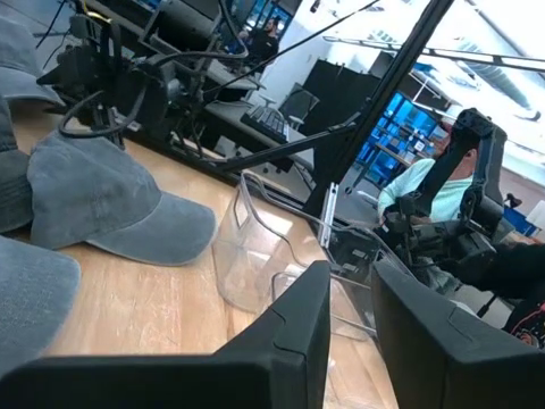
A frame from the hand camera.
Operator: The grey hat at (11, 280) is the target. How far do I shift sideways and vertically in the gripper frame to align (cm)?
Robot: It's 20.5 cm left and 6.9 cm down in the gripper's frame.
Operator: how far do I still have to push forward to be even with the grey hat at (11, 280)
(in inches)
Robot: 4.3 in ahead.
